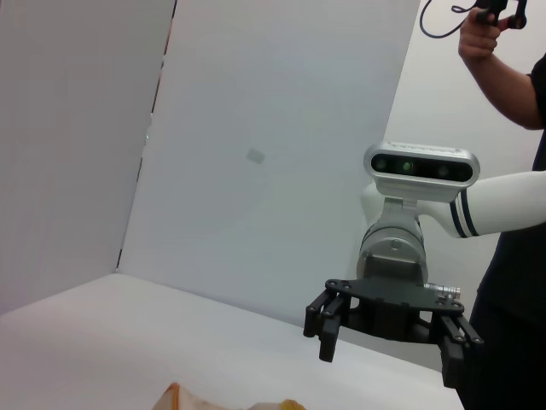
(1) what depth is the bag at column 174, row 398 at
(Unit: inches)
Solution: approximately 11.9 inches
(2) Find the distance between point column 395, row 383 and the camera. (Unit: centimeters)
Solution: approximately 74.1 centimeters
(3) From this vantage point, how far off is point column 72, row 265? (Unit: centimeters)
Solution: approximately 78.7 centimeters
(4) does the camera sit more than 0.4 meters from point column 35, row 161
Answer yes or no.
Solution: yes
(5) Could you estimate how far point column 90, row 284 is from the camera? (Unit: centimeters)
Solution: approximately 83.8 centimeters
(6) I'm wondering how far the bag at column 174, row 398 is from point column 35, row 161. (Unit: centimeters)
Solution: approximately 44.2 centimeters
